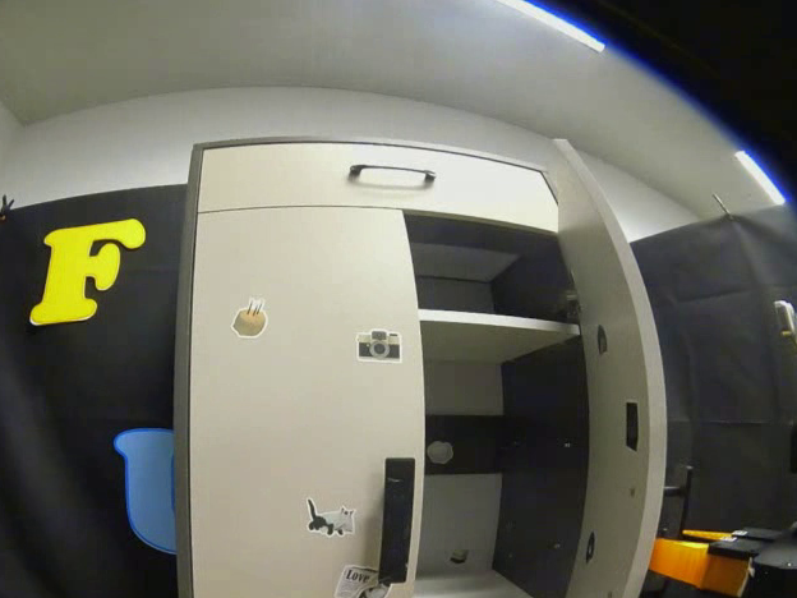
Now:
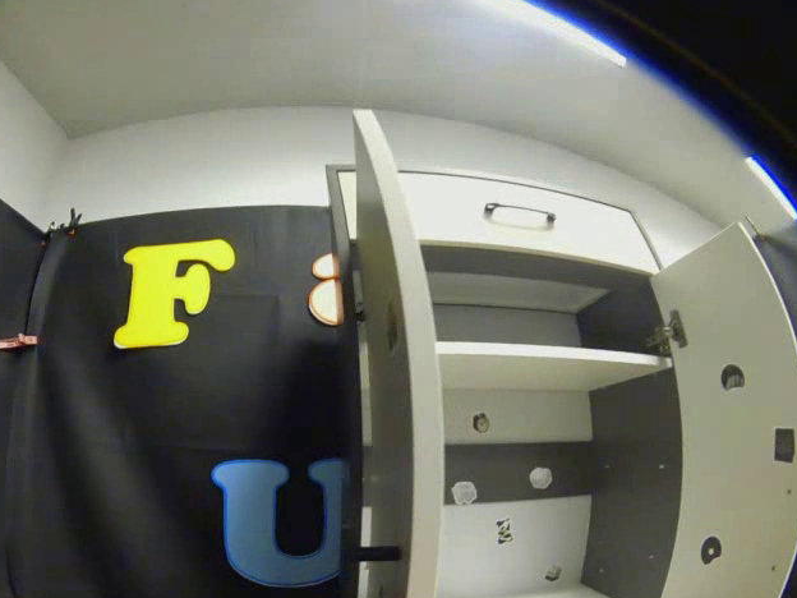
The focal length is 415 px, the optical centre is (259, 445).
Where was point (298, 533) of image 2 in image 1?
hidden
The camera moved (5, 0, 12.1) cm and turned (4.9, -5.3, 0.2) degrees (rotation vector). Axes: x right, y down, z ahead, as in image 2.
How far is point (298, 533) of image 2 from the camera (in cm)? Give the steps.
Match in image 1: hidden, so can't triangulate
Depth by eye ~ 87.2 cm
